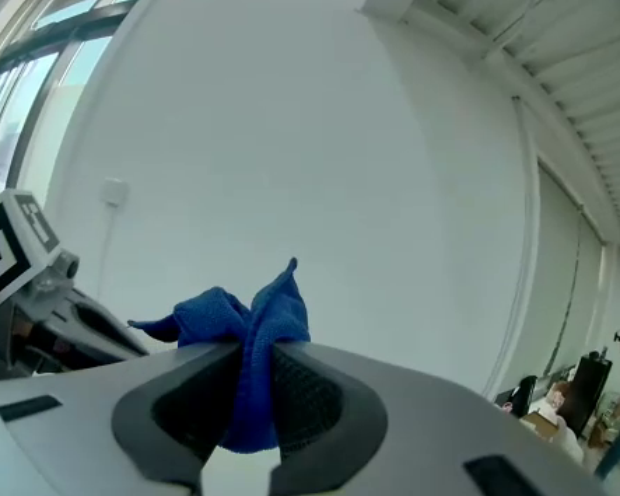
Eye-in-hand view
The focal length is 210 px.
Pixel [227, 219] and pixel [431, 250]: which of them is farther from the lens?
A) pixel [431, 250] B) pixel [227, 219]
A
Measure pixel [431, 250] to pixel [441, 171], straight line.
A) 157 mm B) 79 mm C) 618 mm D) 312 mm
D
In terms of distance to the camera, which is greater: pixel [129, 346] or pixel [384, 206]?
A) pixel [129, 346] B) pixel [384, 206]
B
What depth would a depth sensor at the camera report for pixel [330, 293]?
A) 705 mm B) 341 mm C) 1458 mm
A
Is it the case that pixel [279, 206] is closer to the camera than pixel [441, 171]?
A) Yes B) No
A
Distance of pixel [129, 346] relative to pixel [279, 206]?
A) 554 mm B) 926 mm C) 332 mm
A
